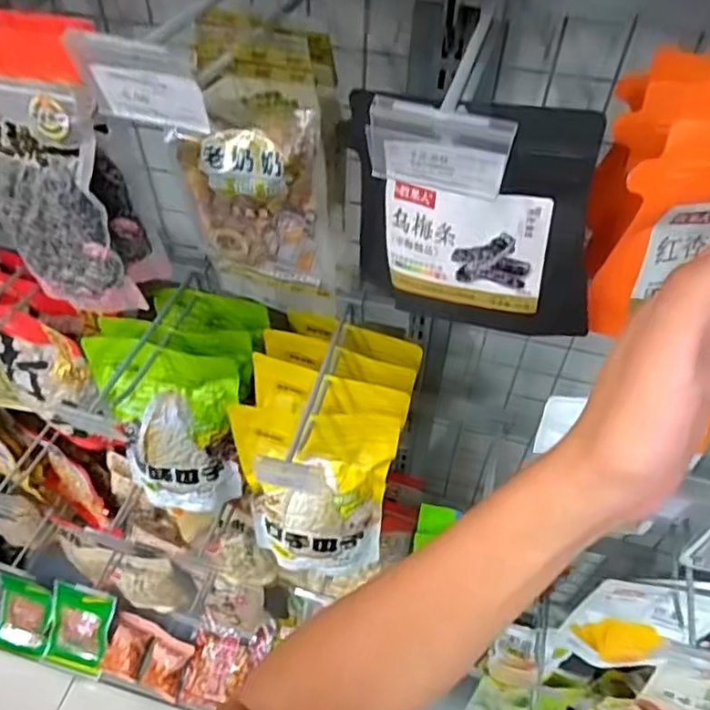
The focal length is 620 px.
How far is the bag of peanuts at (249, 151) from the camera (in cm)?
44.5
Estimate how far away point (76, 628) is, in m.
1.399
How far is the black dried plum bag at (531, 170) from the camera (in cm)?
38.5
